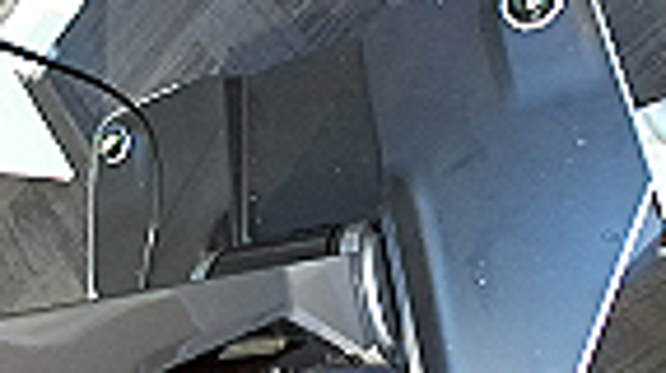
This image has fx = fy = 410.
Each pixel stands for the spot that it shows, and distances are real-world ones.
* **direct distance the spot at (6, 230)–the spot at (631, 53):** 54 inches
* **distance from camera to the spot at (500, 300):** 14 inches
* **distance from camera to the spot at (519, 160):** 15 inches
